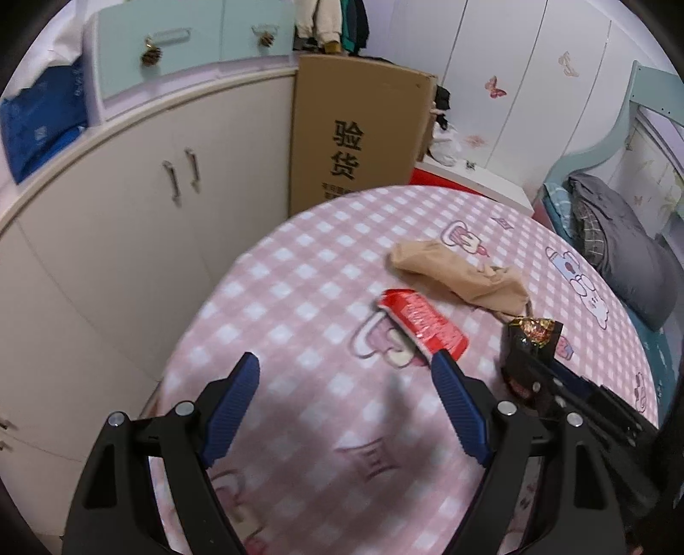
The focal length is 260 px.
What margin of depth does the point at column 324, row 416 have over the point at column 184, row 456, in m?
0.079

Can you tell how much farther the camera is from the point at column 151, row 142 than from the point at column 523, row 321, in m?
0.202

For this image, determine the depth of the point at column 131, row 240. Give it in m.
0.427

